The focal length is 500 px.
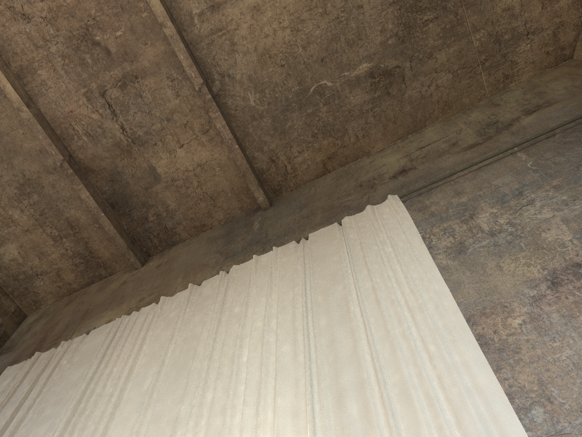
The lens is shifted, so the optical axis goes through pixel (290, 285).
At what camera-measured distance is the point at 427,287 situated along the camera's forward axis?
533cm

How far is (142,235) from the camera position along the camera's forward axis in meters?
11.1

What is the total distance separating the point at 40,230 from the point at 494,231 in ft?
30.9

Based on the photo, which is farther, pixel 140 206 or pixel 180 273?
pixel 140 206

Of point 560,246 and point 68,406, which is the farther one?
point 68,406

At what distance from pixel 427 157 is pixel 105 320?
21.6ft

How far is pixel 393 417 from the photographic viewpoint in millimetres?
4065

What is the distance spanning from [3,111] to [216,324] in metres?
6.72

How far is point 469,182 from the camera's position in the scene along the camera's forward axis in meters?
7.17

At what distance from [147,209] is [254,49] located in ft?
13.0

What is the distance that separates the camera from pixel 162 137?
9.99m

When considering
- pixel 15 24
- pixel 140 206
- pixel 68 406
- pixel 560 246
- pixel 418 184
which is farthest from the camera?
pixel 140 206

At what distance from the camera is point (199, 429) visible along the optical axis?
17.0ft

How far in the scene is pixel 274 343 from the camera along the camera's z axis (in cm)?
586

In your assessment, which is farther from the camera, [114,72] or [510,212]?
[114,72]

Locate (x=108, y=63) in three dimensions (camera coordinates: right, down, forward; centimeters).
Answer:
(-340, -414, 930)

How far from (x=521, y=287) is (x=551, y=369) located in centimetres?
114

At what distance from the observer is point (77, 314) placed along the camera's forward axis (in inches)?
411

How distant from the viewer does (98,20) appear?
8944 millimetres

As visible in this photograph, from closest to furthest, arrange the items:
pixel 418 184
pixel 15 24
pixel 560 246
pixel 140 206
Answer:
pixel 560 246
pixel 418 184
pixel 15 24
pixel 140 206

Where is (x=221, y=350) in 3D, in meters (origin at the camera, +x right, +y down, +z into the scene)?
(-0.87, 0.80, 6.25)

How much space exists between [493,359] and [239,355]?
2853 millimetres

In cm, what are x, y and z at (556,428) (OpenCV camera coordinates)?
(189, 101, 355)
